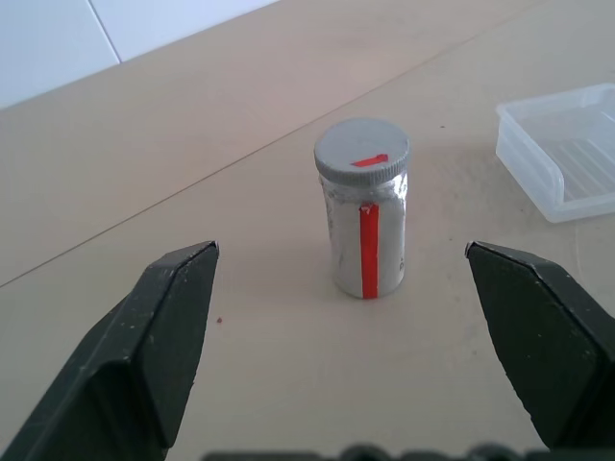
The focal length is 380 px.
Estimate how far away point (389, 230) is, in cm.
20.5
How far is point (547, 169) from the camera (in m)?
0.258
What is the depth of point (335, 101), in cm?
42.0
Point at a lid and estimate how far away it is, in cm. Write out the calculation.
Position in the image: (361, 153)
Edges: (314, 152), (408, 152)
Span in the image = 408 - 314 = 94 px
Actual span ≈ 4.5 cm
Distance from the camera = focal length * actual span / span in the image = 380 * 4.5 / 94 = 18.2 cm
